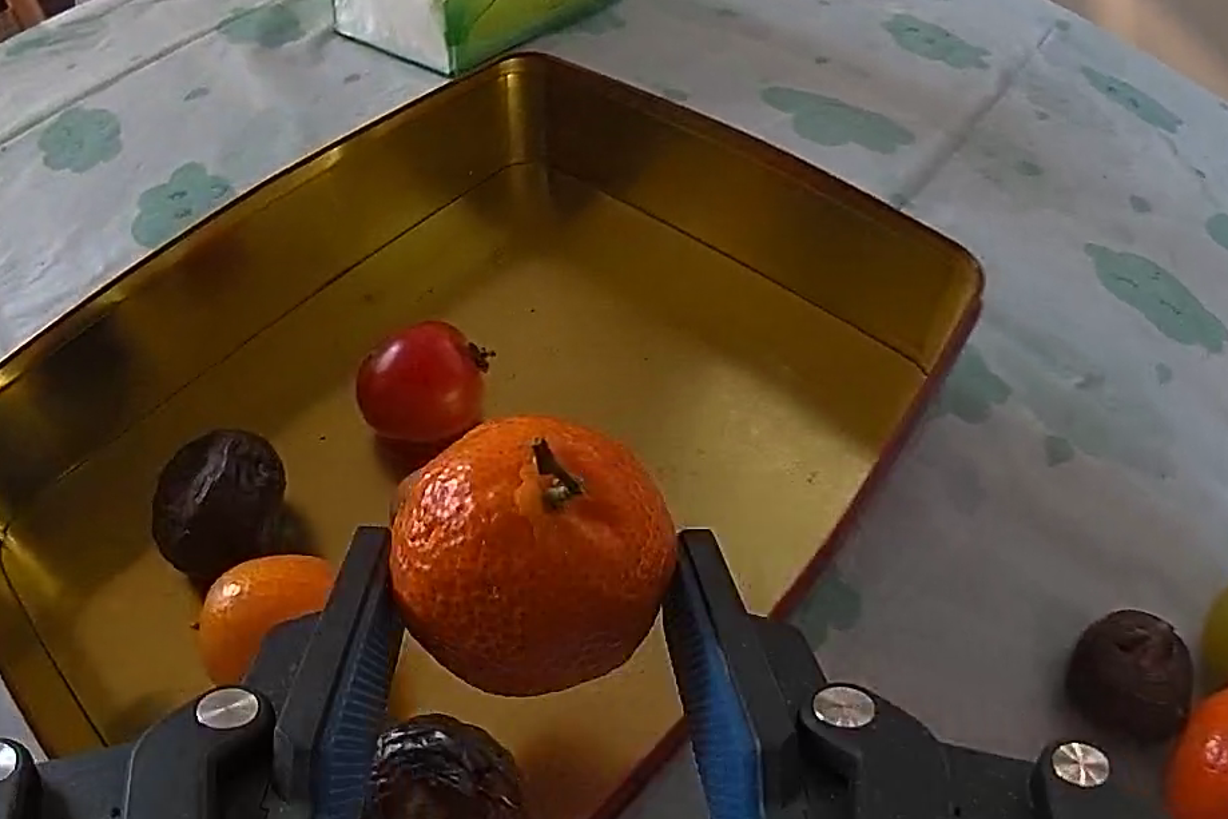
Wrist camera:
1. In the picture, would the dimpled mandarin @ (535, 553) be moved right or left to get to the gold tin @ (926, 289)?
Right
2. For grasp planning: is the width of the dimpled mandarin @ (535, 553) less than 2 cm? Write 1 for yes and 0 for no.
0
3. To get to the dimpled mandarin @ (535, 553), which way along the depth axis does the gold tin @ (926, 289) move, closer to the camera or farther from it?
Closer
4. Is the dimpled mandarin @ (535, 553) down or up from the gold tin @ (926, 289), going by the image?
Down
